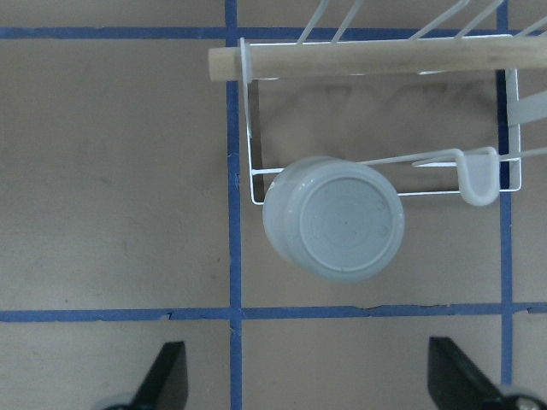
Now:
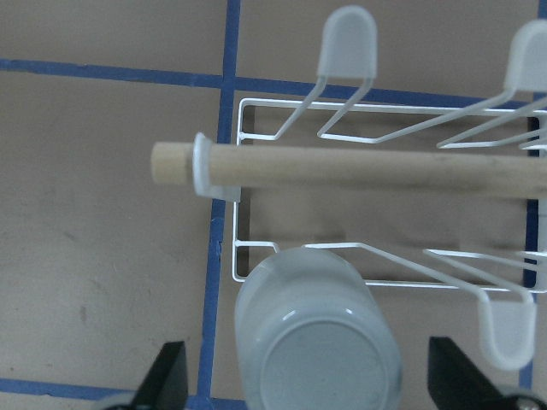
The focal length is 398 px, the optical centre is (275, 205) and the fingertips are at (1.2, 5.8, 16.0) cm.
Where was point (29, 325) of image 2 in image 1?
[78, 261]
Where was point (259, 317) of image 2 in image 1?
[292, 185]
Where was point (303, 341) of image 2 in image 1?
[328, 194]
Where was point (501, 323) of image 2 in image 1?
[474, 171]
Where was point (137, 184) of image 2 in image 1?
[159, 128]
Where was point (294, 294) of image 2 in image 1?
[318, 166]
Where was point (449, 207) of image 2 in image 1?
[432, 126]
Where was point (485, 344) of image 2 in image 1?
[463, 188]
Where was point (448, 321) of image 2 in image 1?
[437, 224]
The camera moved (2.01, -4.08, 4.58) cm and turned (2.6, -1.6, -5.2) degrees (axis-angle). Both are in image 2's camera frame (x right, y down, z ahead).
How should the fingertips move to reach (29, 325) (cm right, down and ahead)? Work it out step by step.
In image 1: (78, 261)
Lens distortion: small
With the camera's turn undone = (78, 261) rotated by (-2.6, 1.6, 5.2) degrees = (85, 261)
Disparity in y = 261 − 325 = -64 px
Pixels from centre = 261 − 205 = 56 px
Depth = (focal length × move down − pixels from centre × move ahead) ÷ disparity = (398 × (-4.08) − 56 × 4.58) ÷ (-64) = (-1623.84 − 256.48) ÷ (-64) = -1880.32 ÷ (-64) = 29.4 cm
Right of the camera = (x − centre x) × depth ÷ focal length = (29 − 275) × 29.4 ÷ 398 = -18.2 cm
Down from the camera = (y − centre y) × depth ÷ focal length = (325 − 205) × 29.4 ÷ 398 = 8.9 cm
From the fingertips = (right, down, depth) − fingertips = (-18.2, 8.9, 29.4) − (1.2, 5.8, 16.0) = (-19.4, 3.1, 13.4) cm
Between the fingers? no
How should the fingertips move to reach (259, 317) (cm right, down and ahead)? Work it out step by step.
In image 1: (292, 185)
Lens distortion: small
With the camera's turn undone = (292, 185) rotated by (-2.6, 1.6, 5.2) degrees = (304, 205)
Disparity in y = 205 − 317 = -112 px
Pixels from centre = 205 − 205 = 0 px
Depth = (focal length × move down − pixels from centre × move ahead) ÷ disparity = (398 × (-4.08) − 0 × 4.58) ÷ (-112) = (-1623.84 − 0) ÷ (-112) = -1623.84 ÷ (-112) = 14.5 cm
Right of the camera = (x − centre x) × depth ÷ focal length = (259 − 275) × 14.5 ÷ 398 = -0.6 cm
Down from the camera = (y − centre y) × depth ÷ focal length = (317 − 205) × 14.5 ÷ 398 = 4.1 cm
From the fingertips = (right, down, depth) − fingertips = (-0.6, 4.1, 14.5) − (1.2, 5.8, 16.0) = (-1.8, -1.7, -1.5) cm
Between the fingers? no
